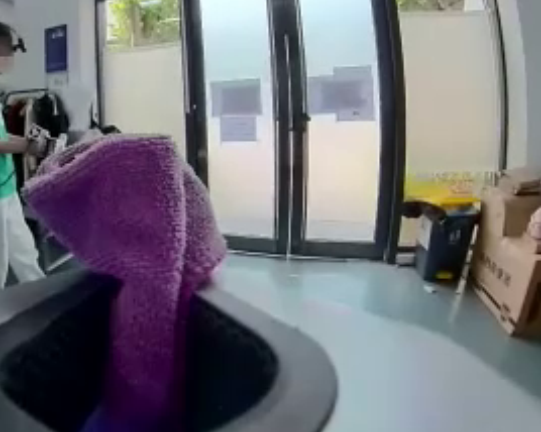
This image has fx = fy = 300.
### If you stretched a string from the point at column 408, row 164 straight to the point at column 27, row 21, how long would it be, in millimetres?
My estimate is 3670 millimetres.

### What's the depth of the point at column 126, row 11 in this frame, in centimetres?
209.9 centimetres from the camera.

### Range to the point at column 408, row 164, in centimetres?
That's 248.4 centimetres.

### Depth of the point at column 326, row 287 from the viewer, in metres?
I'd estimate 2.372 metres.

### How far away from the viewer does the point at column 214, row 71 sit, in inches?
I'd estimate 90.7 inches.

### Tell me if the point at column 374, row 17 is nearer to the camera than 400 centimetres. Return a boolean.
true

